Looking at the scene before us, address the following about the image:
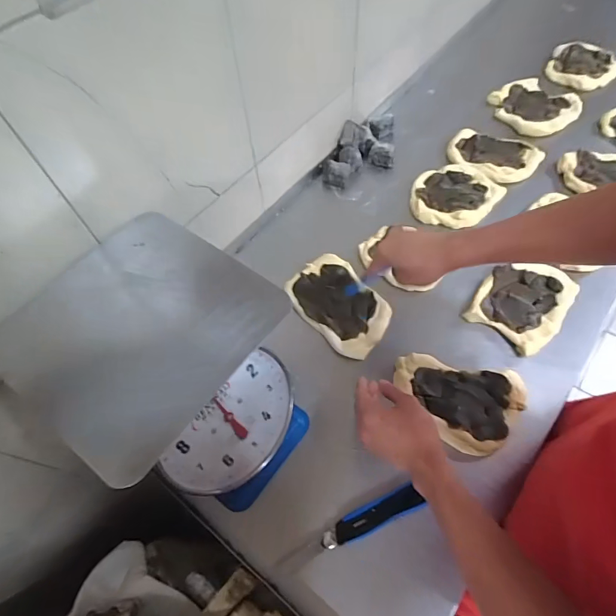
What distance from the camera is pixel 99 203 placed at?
0.489 m

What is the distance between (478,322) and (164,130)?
558 mm

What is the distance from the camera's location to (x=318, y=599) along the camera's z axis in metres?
0.459

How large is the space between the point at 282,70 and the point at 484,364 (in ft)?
1.897

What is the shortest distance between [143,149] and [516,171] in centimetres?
70.8

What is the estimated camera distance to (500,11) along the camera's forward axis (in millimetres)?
1139

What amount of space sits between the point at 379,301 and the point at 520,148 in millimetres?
493

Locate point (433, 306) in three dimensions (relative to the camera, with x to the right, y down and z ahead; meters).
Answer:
(0.224, 0.001, 0.696)

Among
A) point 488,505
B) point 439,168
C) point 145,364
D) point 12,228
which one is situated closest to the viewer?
point 145,364

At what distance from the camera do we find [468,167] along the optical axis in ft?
2.719

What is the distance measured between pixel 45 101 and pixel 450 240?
447 mm

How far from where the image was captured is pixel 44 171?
0.425 metres

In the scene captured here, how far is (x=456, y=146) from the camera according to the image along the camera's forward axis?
87.1 centimetres

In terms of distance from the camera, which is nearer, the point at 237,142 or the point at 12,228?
the point at 12,228

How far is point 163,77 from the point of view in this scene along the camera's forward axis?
1.642 feet

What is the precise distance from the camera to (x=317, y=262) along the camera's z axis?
0.716 meters

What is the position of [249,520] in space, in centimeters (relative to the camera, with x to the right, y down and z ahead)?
(-8.5, 30.9, 52.9)

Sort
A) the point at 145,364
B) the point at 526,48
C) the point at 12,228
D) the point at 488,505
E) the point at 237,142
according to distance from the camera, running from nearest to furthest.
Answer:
the point at 145,364
the point at 12,228
the point at 488,505
the point at 237,142
the point at 526,48

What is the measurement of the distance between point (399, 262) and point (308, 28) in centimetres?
44.5

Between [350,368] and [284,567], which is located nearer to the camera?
[284,567]

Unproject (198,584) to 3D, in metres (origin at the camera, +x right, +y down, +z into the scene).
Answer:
(-0.137, 0.349, 0.452)

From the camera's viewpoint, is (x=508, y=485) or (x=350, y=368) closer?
(x=508, y=485)

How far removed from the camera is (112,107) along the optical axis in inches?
18.09
